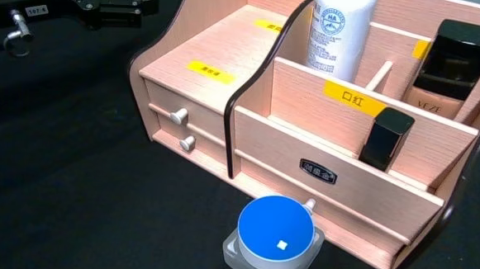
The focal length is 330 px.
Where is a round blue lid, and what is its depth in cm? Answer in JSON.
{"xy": [276, 226], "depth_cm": 22.7}
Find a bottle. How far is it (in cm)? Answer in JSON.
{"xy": [344, 7], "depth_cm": 22.2}
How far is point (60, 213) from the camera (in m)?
0.302
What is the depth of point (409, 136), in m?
0.240
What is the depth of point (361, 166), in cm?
21.5
